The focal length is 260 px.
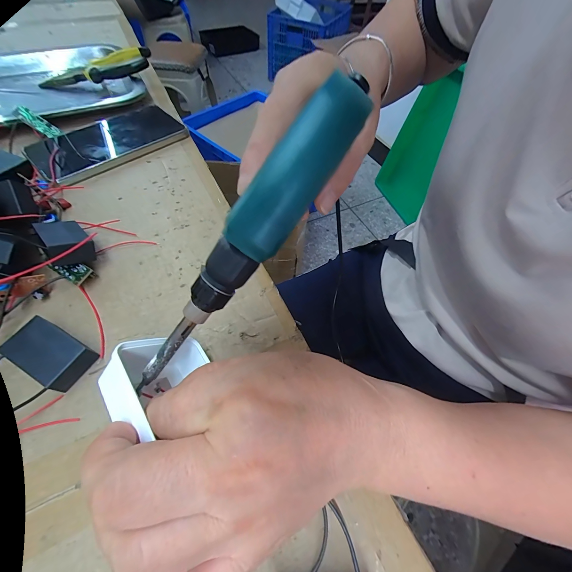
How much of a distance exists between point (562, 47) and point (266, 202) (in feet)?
0.598

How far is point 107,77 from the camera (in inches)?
14.72

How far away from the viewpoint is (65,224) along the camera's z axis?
8.68 inches

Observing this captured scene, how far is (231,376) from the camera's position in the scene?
102mm

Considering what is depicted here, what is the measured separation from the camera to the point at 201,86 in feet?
4.528

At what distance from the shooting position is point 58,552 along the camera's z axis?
13.1cm

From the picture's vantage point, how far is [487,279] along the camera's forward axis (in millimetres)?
195

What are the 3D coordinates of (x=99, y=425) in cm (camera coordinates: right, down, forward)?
(-11.4, 8.6, 16.1)

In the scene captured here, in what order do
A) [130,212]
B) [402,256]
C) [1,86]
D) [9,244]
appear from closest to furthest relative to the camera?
[9,244], [130,212], [402,256], [1,86]

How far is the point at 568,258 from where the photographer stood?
0.497 ft

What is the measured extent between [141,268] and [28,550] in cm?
17.5

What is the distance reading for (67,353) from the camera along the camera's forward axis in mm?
166

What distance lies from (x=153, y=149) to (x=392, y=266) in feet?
1.083

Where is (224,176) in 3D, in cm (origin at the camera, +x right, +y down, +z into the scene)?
(-22.7, -40.7, 97.1)

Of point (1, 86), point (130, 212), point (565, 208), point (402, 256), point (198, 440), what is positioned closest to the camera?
point (198, 440)

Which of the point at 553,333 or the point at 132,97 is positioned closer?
the point at 553,333

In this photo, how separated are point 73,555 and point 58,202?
0.879 feet

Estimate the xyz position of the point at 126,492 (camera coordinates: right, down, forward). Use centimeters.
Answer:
(-4.8, 6.2, 7.9)

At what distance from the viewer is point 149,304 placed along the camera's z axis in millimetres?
208

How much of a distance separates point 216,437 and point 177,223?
21.6 centimetres

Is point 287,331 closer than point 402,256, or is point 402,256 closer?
point 287,331

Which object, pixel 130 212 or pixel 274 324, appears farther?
pixel 130 212

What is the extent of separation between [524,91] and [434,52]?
157mm
